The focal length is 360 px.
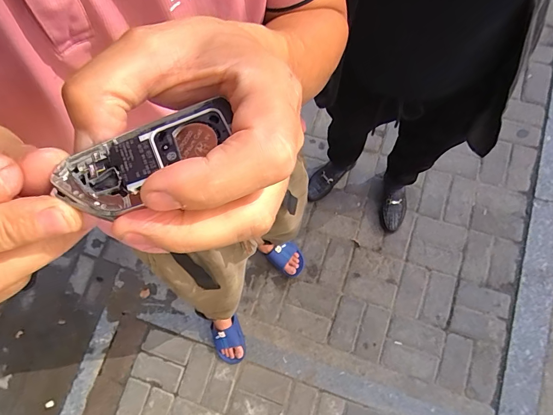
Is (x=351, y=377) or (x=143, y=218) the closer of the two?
(x=143, y=218)

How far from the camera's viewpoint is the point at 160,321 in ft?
4.648

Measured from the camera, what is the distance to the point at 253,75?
131mm

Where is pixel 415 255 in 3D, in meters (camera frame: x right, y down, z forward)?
(0.529, 0.182, 1.372)

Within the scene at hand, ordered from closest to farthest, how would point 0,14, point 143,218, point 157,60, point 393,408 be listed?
point 143,218 < point 157,60 < point 0,14 < point 393,408

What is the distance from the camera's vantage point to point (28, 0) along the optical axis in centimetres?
20.8

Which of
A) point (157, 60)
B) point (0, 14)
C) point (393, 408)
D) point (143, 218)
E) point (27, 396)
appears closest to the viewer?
point (143, 218)

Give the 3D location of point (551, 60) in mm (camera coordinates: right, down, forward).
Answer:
(1063, -568, 1397)

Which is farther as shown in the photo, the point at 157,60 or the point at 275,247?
the point at 275,247

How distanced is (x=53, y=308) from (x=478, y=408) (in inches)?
65.02

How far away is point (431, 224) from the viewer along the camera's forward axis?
4.543 ft

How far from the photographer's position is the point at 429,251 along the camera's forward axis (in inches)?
53.72

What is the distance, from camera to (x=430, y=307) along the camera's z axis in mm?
1328

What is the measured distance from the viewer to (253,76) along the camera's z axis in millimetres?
131

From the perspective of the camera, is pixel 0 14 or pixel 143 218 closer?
pixel 143 218

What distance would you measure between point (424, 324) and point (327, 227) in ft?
1.648

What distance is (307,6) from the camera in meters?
0.318

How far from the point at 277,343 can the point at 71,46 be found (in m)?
1.265

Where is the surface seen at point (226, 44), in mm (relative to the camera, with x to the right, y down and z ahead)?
(-21, -67, 149)

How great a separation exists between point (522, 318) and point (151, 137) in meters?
1.548

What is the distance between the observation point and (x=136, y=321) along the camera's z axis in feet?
4.683

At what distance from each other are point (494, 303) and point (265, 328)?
2.780 feet

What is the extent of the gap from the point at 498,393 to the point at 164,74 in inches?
61.11
